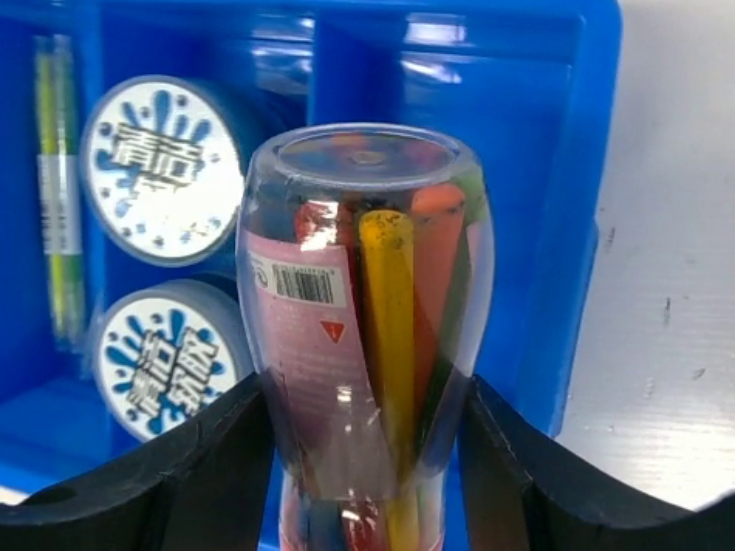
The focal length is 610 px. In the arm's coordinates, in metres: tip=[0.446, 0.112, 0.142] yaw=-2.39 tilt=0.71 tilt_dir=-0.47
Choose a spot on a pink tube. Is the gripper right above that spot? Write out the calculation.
Pink tube: at (362, 344)
Where the gripper would land: (365, 386)
Gap right in the picture ≈ 0.012 m
Gap up in the picture ≈ 0.020 m
Picture right, in the arm's axes = (cos(yaw), sin(yaw)) = (cos(-2.39), sin(-2.39)) = (-0.731, -0.683)
Picture up, in the arm's axes = (-sin(yaw), cos(yaw)) = (0.683, -0.731)
Move = gap right · picture right + gap up · picture up = 0.012 · (-0.731, -0.683) + 0.020 · (0.683, -0.731) = (0.005, -0.023) m
New position = tip + move = (0.446, 0.112) + (0.005, -0.023) = (0.451, 0.089) m
Distance to move = √(0.005² + (-0.023)²) = 0.024 m
Lined up (within 0.02 m)? 0.024 ≥ 0.02, so no
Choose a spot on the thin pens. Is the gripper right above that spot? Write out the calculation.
Thin pens: at (56, 191)
Where the gripper would land: (365, 386)
Gap right in the picture ≈ -0.192 m
Gap up in the picture ≈ 0.045 m
Picture right, in the arm's axes = (cos(yaw), sin(yaw)) = (cos(-2.39), sin(-2.39)) = (-0.731, -0.683)
Picture up, in the arm's axes = (-sin(yaw), cos(yaw)) = (0.683, -0.731)
Move = gap right · picture right + gap up · picture up = -0.192 · (-0.731, -0.683) + 0.045 · (0.683, -0.731) = (0.171, 0.098) m
New position = tip + move = (0.446, 0.112) + (0.171, 0.098) = (0.617, 0.210) m
Distance to move = √(0.171² + 0.098²) = 0.197 m
Lined up (within 0.02 m)? 0.197 ≥ 0.02, so no
